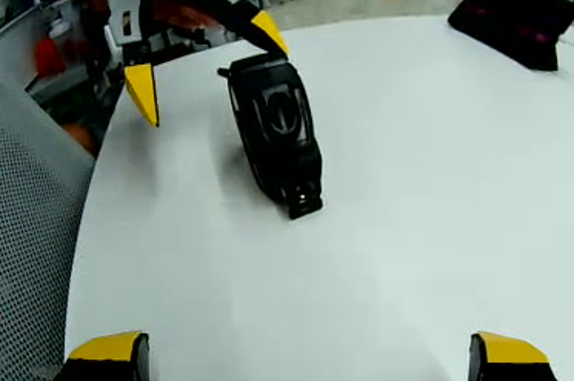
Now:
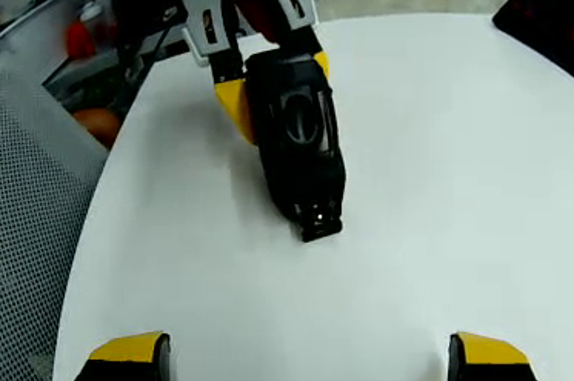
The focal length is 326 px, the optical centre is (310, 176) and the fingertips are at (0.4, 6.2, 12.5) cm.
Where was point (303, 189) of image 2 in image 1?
[286, 174]
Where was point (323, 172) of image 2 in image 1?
[303, 157]
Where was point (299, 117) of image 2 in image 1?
[280, 111]
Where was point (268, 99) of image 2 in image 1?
[252, 97]
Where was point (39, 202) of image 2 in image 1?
[33, 209]
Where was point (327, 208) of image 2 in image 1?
[308, 189]
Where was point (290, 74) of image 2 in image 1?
[267, 76]
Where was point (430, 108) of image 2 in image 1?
[392, 102]
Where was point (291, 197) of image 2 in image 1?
[276, 182]
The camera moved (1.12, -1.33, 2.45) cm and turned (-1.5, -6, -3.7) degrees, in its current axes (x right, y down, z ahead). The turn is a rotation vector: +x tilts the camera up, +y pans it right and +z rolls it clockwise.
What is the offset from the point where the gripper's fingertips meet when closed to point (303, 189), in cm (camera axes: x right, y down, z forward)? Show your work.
In image 1: (286, 174)
Lens distortion: small
With the camera's turn undone = (286, 174) rotated by (1.5, 6, 3.7) degrees = (321, 165)
Disparity in y = 165 - 189 = -24 px
Pixels from centre = 165 - 176 = -11 px
Depth = (focal length * move down - pixels from centre * move ahead) / disparity = (326 * (-1.33) - (-11) * 2.45) / (-24) = (-433.58 - (-26.95)) / (-24) = -406.63 / (-24) = 16.9 cm
Right of the camera = (x - centre x) * depth / focal length = (303 - 310) * 16.9 / 326 = -0.4 cm
Down from the camera = (y - centre y) * depth / focal length = (189 - 176) * 16.9 / 326 = 0.7 cm
From the fingertips = (right, down, depth) - fingertips = (-0.4, 0.7, 16.9) - (0.4, 6.2, 12.5) = (-0.8, -5.5, 4.4) cm
Between the fingers? no
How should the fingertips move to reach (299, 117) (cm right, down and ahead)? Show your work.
In image 1: (280, 111)
Lens distortion: small
With the camera's turn undone = (280, 111) rotated by (1.5, 6, 3.7) degrees = (319, 102)
Disparity in x = 319 - 299 = 20 px
Pixels from centre = 319 - 310 = 9 px
Depth = (focal length * move right - pixels from centre * move ahead) / disparity = (326 * 1.12 - 9 * 2.45) / 20 = (365.12 - 22.05) / 20 = 343.07 / 20 = 17.2 cm
Right of the camera = (x - centre x) * depth / focal length = (299 - 310) * 17.2 / 326 = -0.6 cm
Down from the camera = (y - centre y) * depth / focal length = (117 - 176) * 17.2 / 326 = -3.1 cm
From the fingertips = (right, down, depth) - fingertips = (-0.6, -3.1, 17.2) - (0.4, 6.2, 12.5) = (-1.0, -9.3, 4.7) cm
Between the fingers? no
